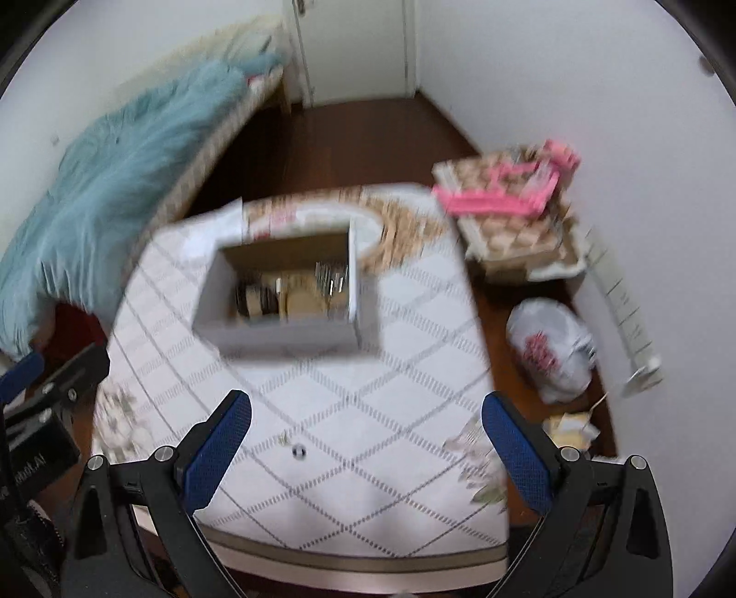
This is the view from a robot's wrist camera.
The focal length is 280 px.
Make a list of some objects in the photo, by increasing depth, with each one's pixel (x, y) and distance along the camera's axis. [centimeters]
- gray cardboard box: [215, 320], 31.2 cm
- white plastic bag: [555, 348], 55.1 cm

